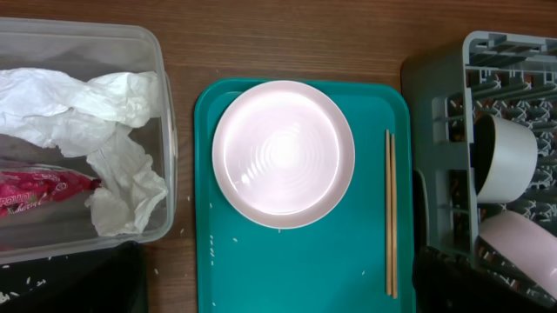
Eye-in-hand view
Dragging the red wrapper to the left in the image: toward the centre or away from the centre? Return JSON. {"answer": "away from the centre"}
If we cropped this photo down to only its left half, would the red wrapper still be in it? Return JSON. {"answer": "yes"}
